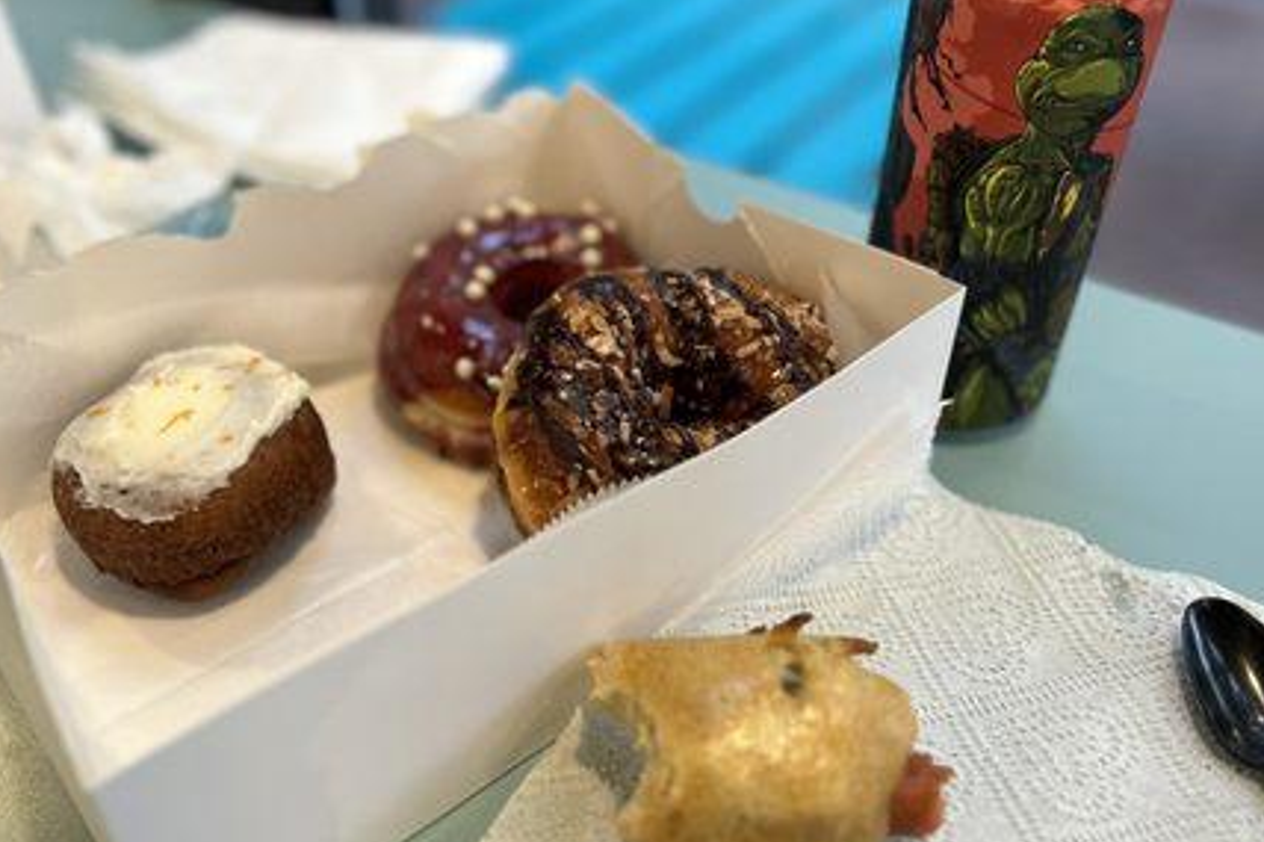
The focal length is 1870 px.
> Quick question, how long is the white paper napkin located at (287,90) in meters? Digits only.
0.153
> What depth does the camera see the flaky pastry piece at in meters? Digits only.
0.384
